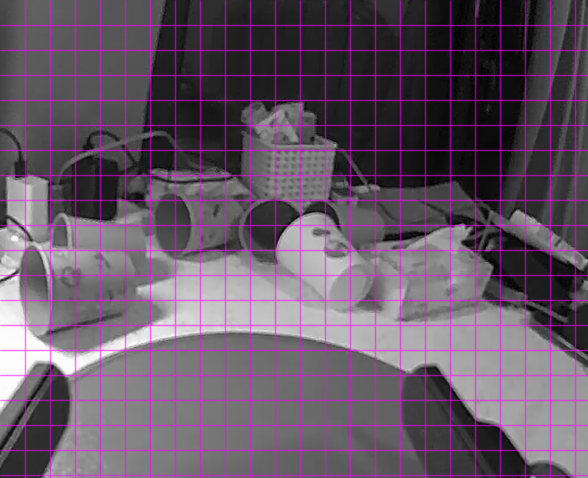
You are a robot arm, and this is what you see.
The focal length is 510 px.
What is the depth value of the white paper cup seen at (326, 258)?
47.4 cm
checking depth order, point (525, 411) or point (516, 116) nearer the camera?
point (525, 411)
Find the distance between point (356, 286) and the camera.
48.0 cm
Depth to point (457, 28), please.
114.6 cm
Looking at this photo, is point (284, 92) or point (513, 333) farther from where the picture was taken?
point (284, 92)
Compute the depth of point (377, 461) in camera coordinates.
29.5 cm
